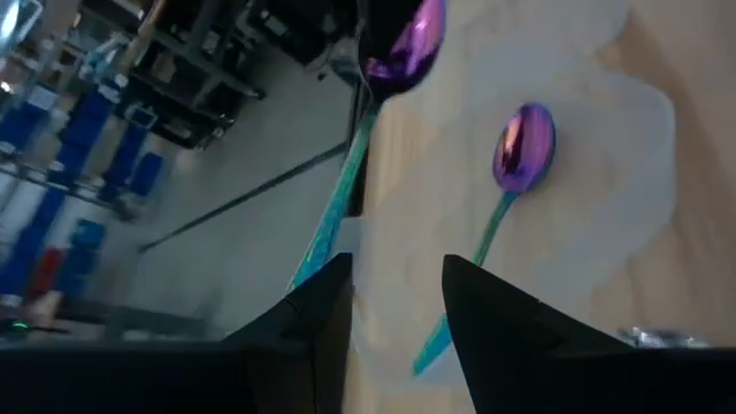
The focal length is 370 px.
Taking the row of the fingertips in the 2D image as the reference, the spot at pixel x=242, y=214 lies above it.
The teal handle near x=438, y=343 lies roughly 14cm from the fingertips.
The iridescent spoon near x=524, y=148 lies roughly 18cm from the fingertips.
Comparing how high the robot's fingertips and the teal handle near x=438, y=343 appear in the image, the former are higher.
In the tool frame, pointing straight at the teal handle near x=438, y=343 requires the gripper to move down.
